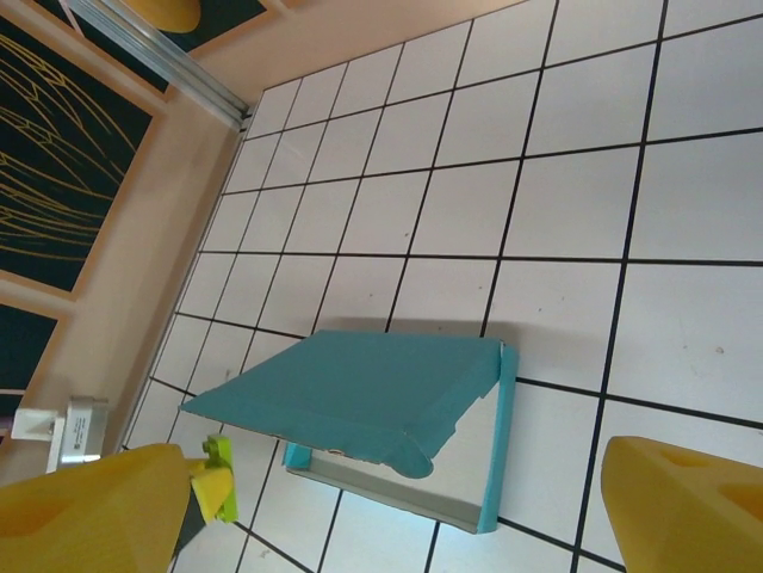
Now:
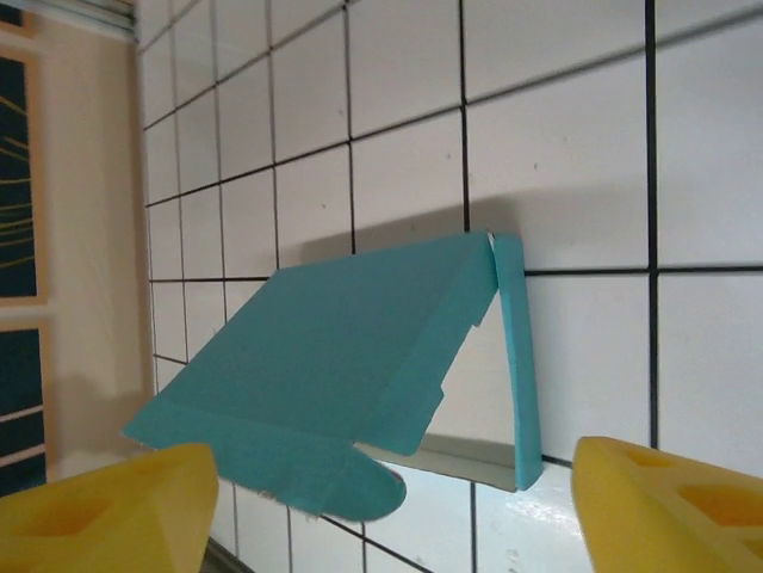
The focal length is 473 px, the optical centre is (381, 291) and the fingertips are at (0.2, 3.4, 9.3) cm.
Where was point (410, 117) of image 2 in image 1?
[459, 255]
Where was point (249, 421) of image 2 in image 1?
[313, 413]
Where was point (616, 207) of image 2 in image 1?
[587, 351]
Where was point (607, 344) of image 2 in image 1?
[563, 439]
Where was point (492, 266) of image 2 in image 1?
[498, 364]
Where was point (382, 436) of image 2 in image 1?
[420, 435]
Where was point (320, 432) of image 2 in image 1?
[377, 424]
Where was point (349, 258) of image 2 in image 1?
[386, 335]
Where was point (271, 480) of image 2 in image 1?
[337, 444]
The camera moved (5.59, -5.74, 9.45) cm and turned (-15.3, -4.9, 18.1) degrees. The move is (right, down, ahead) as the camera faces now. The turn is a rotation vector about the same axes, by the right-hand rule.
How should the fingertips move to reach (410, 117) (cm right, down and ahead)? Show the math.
Match in image 1: (459, 255)
Lens distortion: small
Corrected for the turn = (459, 255) rotated by (15.3, 4.9, -18.1) degrees = (470, 90)
Parallax in x = 470 - 410 = 60 px
Pixels from centre = 470 - 381 = 89 px
Depth = (focal length * move right - pixels from centre * move ahead) / parallax = (473 * 5.59 - 89 * 9.45) / 60 = (2644.07 - 841.05) / 60 = 1803.02 / 60 = 30.1 cm
Right of the camera = (x - centre x) * depth / focal length = (410 - 381) * 30.1 / 473 = 1.8 cm
Down from the camera = (y - centre y) * depth / focal length = (117 - 291) * 30.1 / 473 = -11.1 cm
Offset = (right, down, depth) - fingertips = (1.8, -11.1, 30.1) - (0.2, 3.4, 9.3) = (1.6, -14.5, 20.8) cm
Between the fingers? no
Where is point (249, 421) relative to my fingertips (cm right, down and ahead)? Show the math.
Match in image 1: (313, 413)
Lens distortion: small
Corrected for the turn = (313, 413) rotated by (15.3, 4.9, -18.1) degrees = (375, 294)
Parallax in y = 294 - 421 = -127 px
Pixels from centre = 294 - 291 = 3 px
Depth = (focal length * move down - pixels from centre * move ahead) / parallax = (473 * (-5.74) - 3 * 9.45) / (-127) = (-2715.02 - 28.35) / (-127) = -2743.37 / (-127) = 21.6 cm
Right of the camera = (x - centre x) * depth / focal length = (249 - 381) * 21.6 / 473 = -6.0 cm
Down from the camera = (y - centre y) * depth / focal length = (421 - 291) * 21.6 / 473 = 5.9 cm
Offset = (right, down, depth) - fingertips = (-6.0, 5.9, 21.6) - (0.2, 3.4, 9.3) = (-6.2, 2.5, 12.3) cm
Between the fingers? no
